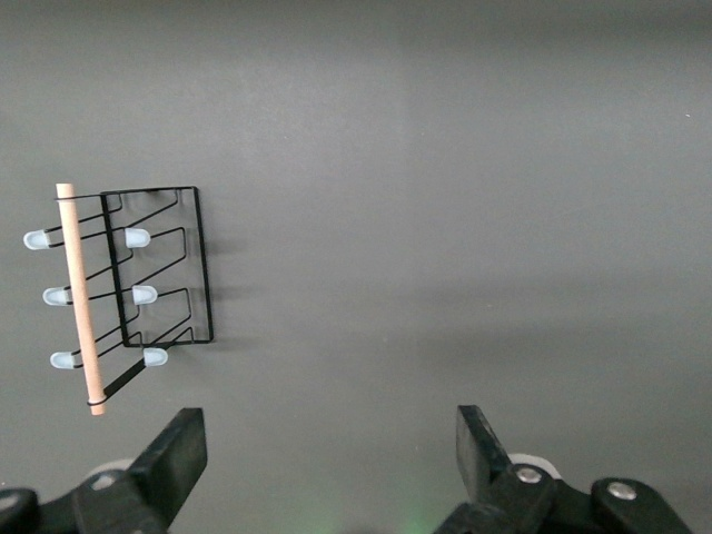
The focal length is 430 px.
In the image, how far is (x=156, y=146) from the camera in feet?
1.89

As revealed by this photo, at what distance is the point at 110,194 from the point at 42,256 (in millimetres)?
141

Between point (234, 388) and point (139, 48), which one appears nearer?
point (139, 48)

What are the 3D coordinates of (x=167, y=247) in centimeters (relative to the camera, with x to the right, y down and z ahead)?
(-27.0, -3.4, 60.5)

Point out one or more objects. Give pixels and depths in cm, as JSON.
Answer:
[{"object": "holder", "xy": [80, 284], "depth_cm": 44.0}]

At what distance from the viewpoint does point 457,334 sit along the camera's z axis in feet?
2.05

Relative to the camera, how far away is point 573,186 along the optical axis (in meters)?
0.58

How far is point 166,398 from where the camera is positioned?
65.3 centimetres

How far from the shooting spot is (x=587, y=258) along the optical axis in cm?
59.8

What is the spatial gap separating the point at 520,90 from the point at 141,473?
1.932 ft

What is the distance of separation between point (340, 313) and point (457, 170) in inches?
10.01

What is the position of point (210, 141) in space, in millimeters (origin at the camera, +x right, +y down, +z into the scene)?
(-199, -174, 574)

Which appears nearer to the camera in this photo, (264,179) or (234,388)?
(264,179)

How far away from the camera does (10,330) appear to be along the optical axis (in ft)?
2.09

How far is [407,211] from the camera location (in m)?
0.59

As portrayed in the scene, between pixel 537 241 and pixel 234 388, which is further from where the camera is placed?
pixel 234 388

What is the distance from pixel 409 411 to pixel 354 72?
483 mm

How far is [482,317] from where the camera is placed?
0.62 m
